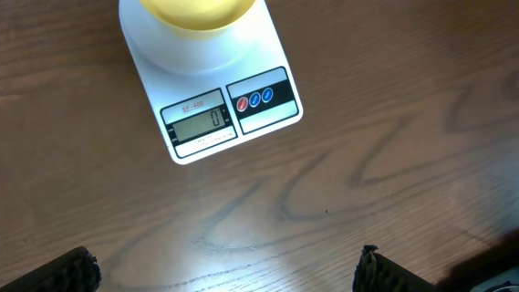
For the TCP to aim directly at the scale @ (209, 64), the required in-plane correction is 20 mm left and 32 mm up.
Projected onto the approach axis, the distance from the fingertips to the scale @ (209, 64) comes to 238 mm.
